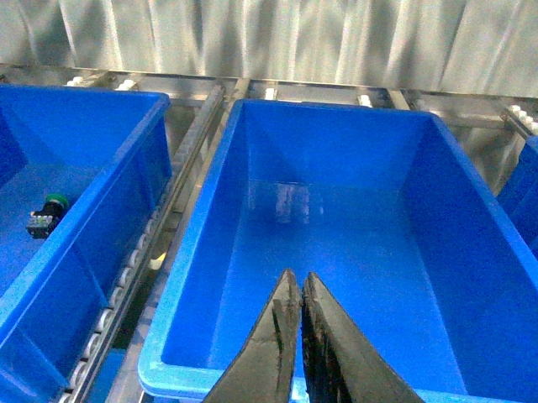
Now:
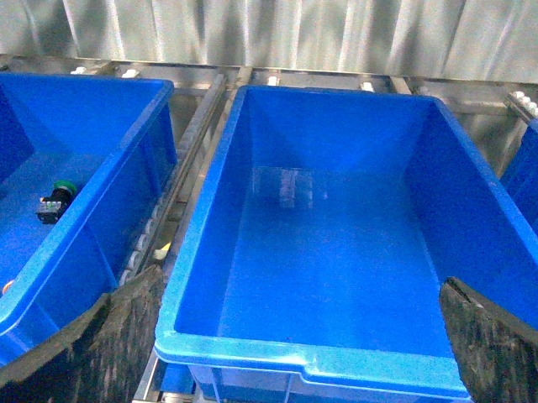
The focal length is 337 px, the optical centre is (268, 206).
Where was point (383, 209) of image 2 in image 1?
[380, 225]
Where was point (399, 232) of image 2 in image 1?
[396, 248]
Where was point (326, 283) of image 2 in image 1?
hidden
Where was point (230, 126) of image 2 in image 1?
[226, 141]
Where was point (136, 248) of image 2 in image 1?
[128, 265]
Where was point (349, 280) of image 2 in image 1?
[345, 299]
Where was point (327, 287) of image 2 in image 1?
hidden
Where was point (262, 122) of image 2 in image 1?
[259, 135]
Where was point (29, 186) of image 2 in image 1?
[20, 199]
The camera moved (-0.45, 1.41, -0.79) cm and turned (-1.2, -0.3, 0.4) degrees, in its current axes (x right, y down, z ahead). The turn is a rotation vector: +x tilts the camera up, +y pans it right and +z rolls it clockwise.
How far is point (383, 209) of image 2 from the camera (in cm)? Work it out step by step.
In image 1: (380, 225)
Lens distortion: small
Corrected for the turn = (380, 225) rotated by (1.2, 0.3, -0.4) degrees = (382, 217)
Shift in y = 217 - 209 = 8 px, too small to triangulate
Estimated depth ≈ 62.6 cm
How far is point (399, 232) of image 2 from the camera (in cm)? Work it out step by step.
In image 1: (396, 248)
Lens distortion: small
Corrected for the turn = (396, 248) rotated by (1.2, 0.3, -0.4) degrees = (398, 240)
Shift in y = 240 - 232 = 8 px, too small to triangulate
Estimated depth ≈ 58.1 cm
